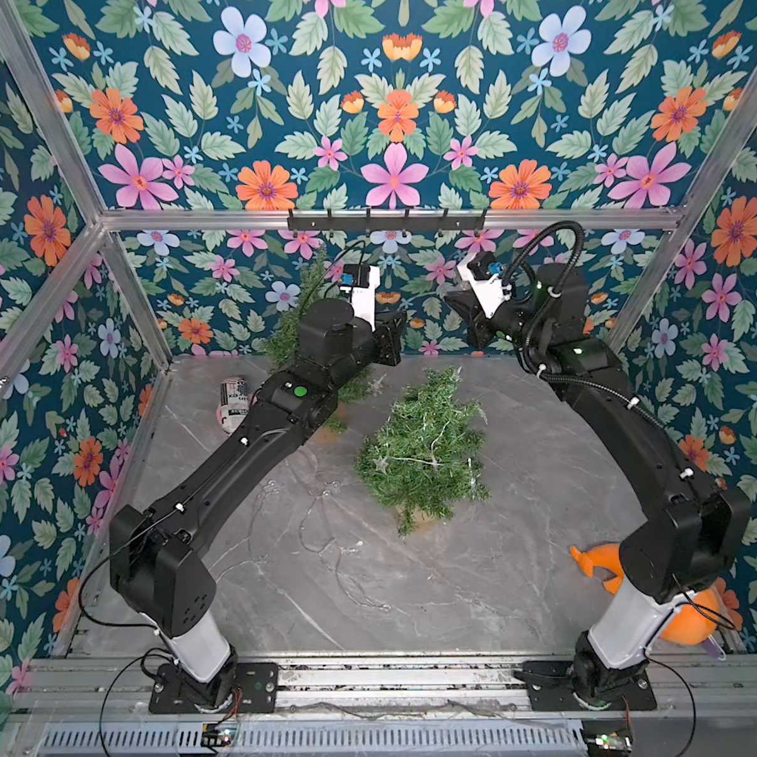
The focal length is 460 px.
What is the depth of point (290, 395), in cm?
56.0
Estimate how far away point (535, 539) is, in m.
0.920
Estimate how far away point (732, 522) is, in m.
0.460
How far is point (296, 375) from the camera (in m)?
0.601
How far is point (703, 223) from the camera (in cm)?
92.4
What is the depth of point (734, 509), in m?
0.458
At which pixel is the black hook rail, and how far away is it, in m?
(446, 222), 0.934 m
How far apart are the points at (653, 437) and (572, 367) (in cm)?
12.0
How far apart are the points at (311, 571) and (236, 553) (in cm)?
15.3
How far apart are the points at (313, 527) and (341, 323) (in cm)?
52.7
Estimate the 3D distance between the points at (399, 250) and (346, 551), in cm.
65.4
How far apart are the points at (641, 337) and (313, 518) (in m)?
0.890
